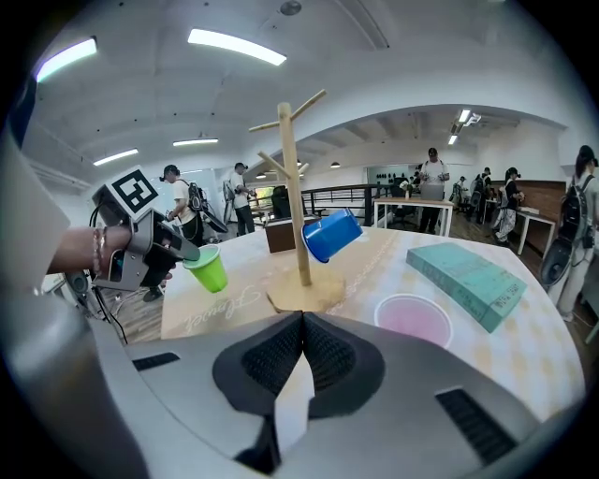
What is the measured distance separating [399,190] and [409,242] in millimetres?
2688

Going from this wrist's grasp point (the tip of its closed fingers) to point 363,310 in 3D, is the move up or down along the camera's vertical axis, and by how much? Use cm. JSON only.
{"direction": "down", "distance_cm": 5.9}

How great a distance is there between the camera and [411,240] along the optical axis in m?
0.435

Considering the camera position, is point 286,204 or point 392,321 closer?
point 392,321

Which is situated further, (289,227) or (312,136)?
(312,136)

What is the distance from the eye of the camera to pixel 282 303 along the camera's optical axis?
0.775 ft

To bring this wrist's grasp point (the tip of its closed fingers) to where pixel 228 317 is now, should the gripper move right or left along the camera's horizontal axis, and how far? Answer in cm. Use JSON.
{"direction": "left", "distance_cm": 12.6}

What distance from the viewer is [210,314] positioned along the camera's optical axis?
22.6 centimetres

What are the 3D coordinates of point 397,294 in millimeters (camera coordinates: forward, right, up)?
(226, 176, -97)

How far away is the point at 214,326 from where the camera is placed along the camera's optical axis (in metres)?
0.199

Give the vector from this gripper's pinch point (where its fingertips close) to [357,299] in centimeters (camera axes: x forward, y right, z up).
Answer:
(12.8, 10.5, -5.1)

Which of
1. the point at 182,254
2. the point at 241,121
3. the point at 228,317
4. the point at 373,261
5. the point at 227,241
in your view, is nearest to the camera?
the point at 182,254

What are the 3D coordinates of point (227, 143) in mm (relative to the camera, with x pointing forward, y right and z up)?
(4278, -2780, 3674)

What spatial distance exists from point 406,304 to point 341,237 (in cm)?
11.9

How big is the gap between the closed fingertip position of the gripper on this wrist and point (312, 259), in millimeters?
305

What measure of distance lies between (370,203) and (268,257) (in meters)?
2.556

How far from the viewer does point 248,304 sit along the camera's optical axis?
253 mm

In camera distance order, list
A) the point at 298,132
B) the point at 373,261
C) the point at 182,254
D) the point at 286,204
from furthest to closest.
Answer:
the point at 298,132 → the point at 286,204 → the point at 373,261 → the point at 182,254

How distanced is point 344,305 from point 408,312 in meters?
0.118

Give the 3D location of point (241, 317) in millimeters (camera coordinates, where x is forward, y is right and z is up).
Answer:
(221, -109, -133)

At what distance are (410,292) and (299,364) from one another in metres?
0.229

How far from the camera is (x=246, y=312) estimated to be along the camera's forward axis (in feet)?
0.759

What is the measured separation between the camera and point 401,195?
2.366 meters

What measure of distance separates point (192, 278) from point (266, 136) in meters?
4.644

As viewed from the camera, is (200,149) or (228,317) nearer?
(228,317)

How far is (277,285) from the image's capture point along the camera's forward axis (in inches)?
11.40

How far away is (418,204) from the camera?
167.9 cm
